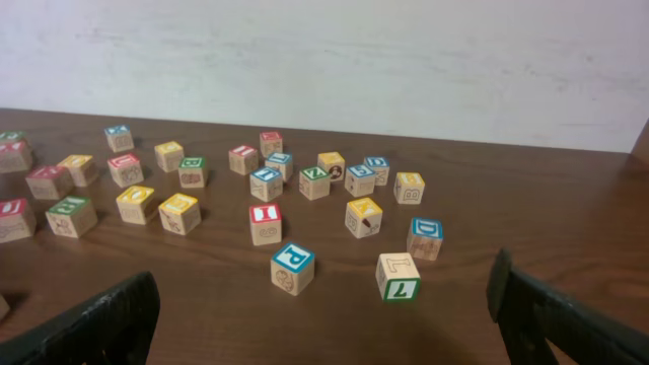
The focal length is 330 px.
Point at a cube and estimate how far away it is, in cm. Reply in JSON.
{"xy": [294, 259], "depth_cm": 29.3}
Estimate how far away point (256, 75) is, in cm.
57.4
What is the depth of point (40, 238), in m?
0.340
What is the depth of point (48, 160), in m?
0.473
